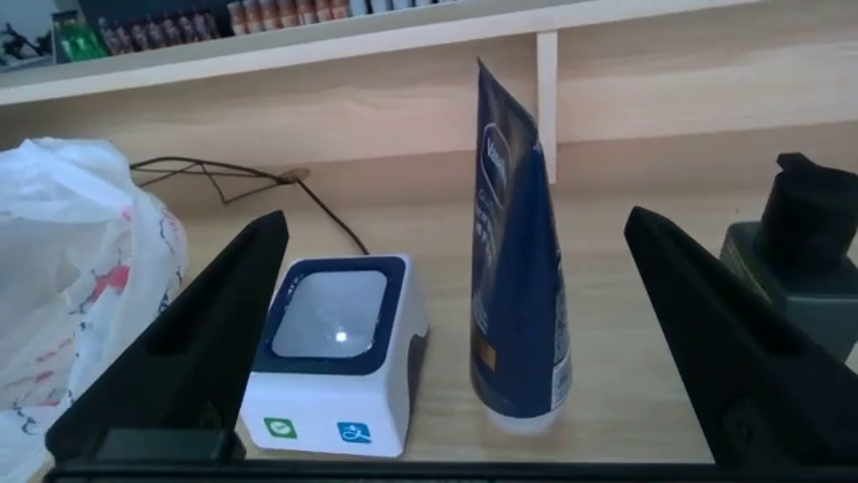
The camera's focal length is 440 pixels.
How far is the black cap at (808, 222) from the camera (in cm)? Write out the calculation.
Actual size ≈ 4.5 cm
Endpoints: (796, 269), (824, 167)
Apparent size = √((824 − 796)² + (269 − 167)²) = 106 px
Distance = focal length × actual size / apparent size = 440 × 4.5 / 106 = 18.7 cm
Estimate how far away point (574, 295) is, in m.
0.342
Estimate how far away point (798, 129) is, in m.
0.457
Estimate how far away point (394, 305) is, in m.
0.270
